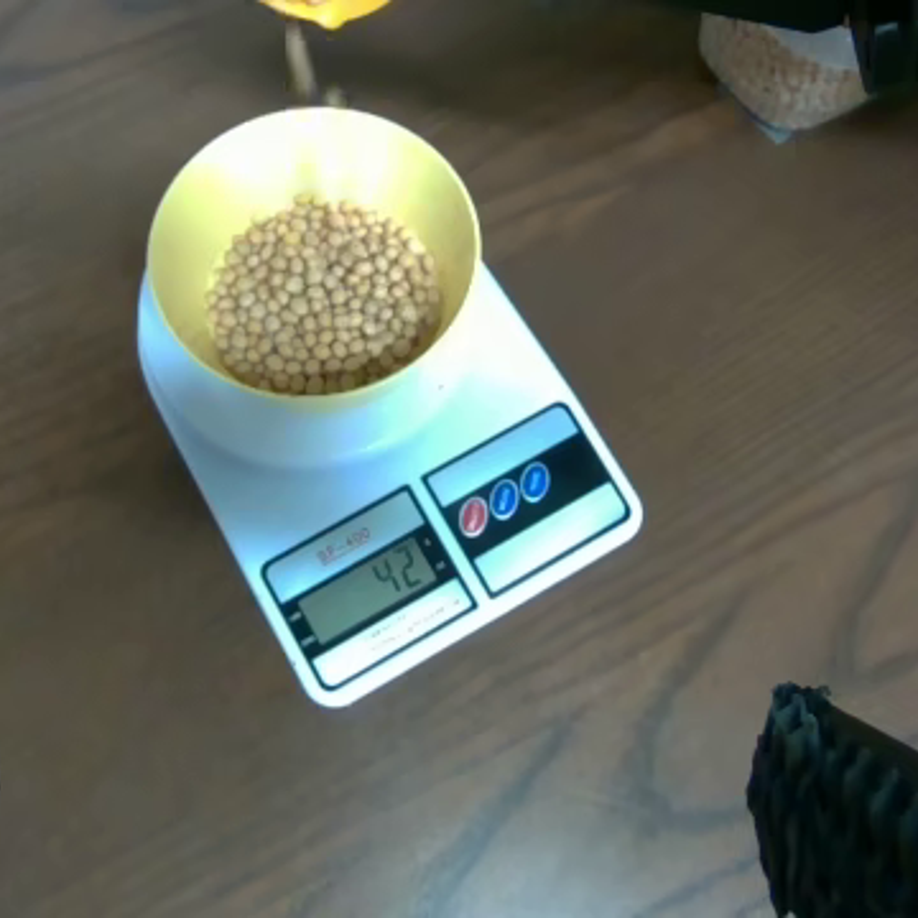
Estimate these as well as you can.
how far up or down should you move the gripper, in its own frame, to line up on the pale-yellow bowl near <342, 154>? Reply in plain English.
The gripper's vertical error to the pale-yellow bowl near <342, 154>, expressed in its own frame, is 3.7 centimeters up.

How much approach distance remains between the fingertips and the pale-yellow bowl near <342, 154>? Reply in plain English.
Ignoring sideways offset, the pale-yellow bowl near <342, 154> is ahead of the fingertips along the gripper's pointing direction by 27.7 centimeters.

What is the fingertip distance to the white scale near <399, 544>? Reply in plain English.
The separation between the fingertips and the white scale measures 23.2 centimeters.

Where does the pale-yellow bowl near <342, 154> sit laterally compared with the fingertips? Reply in plain English.
The off-center distance of the pale-yellow bowl near <342, 154> from the gripper centerline is 1.2 centimeters left.

